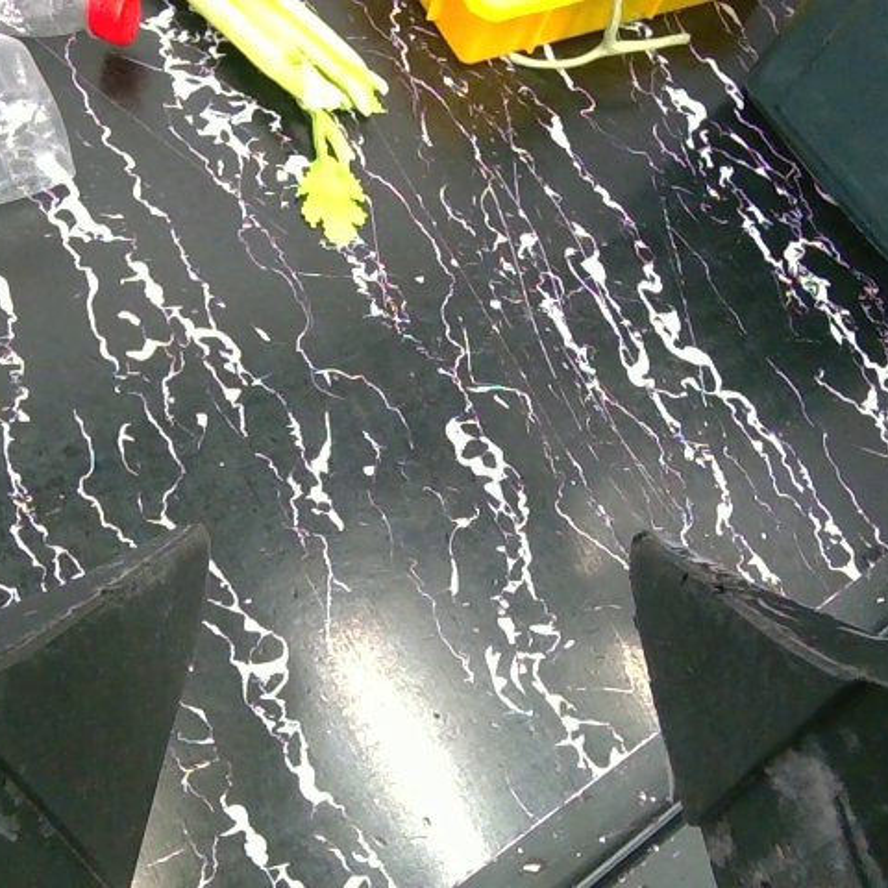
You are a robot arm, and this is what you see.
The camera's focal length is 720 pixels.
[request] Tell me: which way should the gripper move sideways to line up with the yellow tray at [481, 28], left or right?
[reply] right
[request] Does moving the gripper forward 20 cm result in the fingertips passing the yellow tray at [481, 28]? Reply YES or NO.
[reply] NO
